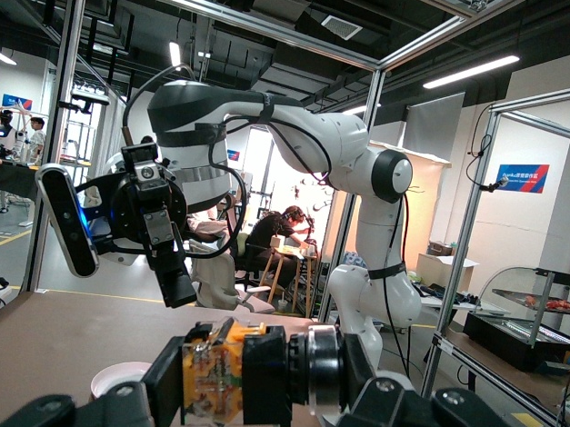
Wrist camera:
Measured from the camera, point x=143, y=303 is 133 centimetres away.
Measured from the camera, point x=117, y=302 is 128 centimetres away.
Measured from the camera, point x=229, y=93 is 51 centimetres away.
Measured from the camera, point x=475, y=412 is 9 centimetres away.
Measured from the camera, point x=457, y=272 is 171 centimetres away.
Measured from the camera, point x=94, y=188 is 35 centimetres away.
